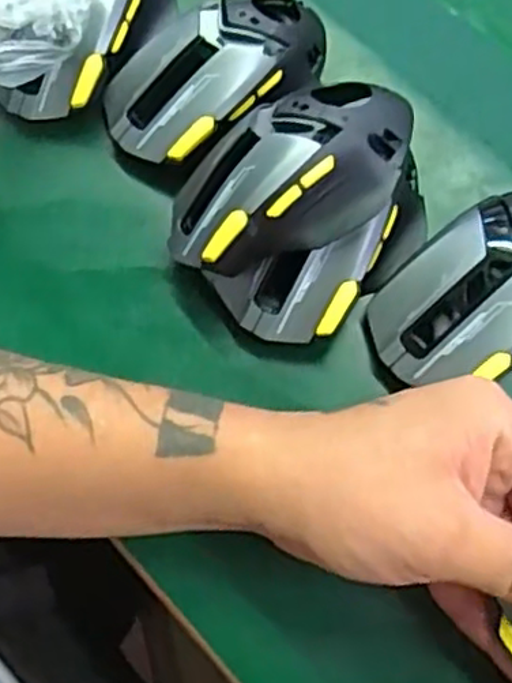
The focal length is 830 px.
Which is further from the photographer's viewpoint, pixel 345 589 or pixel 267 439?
pixel 345 589

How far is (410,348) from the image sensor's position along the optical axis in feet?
1.178

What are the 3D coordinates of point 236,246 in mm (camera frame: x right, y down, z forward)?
(-8, -40, 340)

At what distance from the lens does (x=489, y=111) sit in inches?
15.84

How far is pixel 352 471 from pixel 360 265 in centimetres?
9.5

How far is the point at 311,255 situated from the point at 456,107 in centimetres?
12.5

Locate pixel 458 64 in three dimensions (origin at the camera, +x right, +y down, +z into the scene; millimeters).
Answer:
(104, -142, 412)

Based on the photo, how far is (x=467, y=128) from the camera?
0.400 m

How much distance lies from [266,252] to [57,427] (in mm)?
111

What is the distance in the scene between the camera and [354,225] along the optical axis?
0.341 metres

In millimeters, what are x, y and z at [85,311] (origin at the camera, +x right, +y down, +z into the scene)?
(-79, -14, 385)

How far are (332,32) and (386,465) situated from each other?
22.6 centimetres

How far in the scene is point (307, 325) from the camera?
0.359 meters

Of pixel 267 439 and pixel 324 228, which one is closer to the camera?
pixel 267 439

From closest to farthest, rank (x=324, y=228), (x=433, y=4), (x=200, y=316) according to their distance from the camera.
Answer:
(x=324, y=228) < (x=200, y=316) < (x=433, y=4)

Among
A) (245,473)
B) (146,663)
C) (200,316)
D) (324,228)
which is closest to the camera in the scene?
(245,473)

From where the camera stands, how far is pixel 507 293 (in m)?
0.343

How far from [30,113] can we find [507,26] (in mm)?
250

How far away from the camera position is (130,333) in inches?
15.07

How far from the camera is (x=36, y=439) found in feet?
1.028

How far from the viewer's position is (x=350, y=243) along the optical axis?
1.131ft

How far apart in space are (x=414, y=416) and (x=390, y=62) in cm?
20.2

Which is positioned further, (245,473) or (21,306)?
(21,306)
